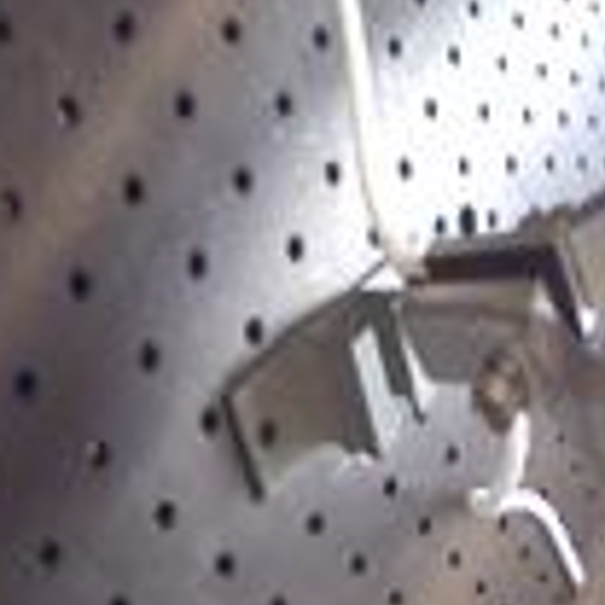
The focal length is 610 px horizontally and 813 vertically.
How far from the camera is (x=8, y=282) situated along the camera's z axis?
146 mm

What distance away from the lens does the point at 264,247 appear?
0.632 ft

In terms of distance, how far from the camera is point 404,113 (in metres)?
0.228

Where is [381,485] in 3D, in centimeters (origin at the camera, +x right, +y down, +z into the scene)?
(3.0, 5.2, 22.6)

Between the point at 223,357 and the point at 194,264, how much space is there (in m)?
0.024

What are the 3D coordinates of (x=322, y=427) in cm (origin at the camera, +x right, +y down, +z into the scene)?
(0.7, 3.1, 20.1)

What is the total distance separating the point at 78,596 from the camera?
0.158 metres

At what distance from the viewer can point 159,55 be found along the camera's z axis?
169 millimetres

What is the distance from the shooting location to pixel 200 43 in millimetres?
177

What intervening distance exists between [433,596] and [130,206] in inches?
6.88

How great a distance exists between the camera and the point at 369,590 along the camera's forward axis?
0.224 metres

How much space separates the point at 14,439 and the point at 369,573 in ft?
0.448

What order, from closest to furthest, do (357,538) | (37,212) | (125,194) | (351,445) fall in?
(37,212) → (125,194) → (351,445) → (357,538)

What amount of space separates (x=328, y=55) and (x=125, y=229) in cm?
8.6

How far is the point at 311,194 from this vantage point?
0.202 meters

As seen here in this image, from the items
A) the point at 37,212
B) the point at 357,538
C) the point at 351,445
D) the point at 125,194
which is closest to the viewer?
the point at 37,212

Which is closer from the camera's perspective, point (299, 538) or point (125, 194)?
point (125, 194)

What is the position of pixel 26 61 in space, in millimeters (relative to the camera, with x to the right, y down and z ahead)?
(-73, -48, 146)

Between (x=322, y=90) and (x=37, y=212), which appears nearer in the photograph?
(x=37, y=212)

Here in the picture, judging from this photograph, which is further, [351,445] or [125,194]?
[351,445]

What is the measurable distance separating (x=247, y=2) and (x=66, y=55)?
0.061 metres

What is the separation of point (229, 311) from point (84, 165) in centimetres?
5.5

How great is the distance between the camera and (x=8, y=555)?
0.482ft
